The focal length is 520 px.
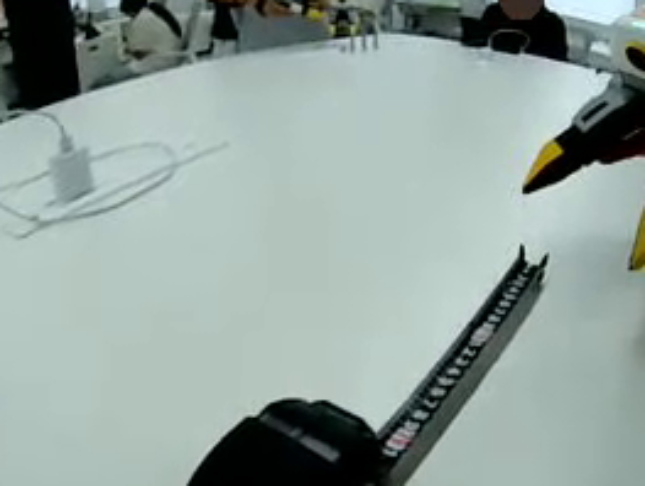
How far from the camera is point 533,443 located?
0.813 feet

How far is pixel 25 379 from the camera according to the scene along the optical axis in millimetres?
286

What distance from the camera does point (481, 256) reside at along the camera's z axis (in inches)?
16.52

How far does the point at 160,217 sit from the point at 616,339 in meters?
0.409

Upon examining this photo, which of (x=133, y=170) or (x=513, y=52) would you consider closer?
(x=133, y=170)

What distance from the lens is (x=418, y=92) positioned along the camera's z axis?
3.237 ft

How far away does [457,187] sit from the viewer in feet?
1.803

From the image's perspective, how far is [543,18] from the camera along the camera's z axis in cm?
193.5

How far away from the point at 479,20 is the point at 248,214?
1637 millimetres

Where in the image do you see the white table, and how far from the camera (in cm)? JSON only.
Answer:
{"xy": [15, 322], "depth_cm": 33.9}

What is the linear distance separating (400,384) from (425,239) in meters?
0.180

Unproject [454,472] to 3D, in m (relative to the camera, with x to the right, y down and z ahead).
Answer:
(0.067, 0.111, 0.234)

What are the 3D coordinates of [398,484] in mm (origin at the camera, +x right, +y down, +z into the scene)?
(37, 112, 224)

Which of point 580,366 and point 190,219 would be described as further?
point 190,219

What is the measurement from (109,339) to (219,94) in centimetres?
72.9

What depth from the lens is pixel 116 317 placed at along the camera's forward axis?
0.344m

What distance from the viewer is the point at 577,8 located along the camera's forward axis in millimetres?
4520

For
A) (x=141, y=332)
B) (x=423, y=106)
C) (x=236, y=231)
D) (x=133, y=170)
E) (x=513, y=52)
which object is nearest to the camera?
(x=141, y=332)
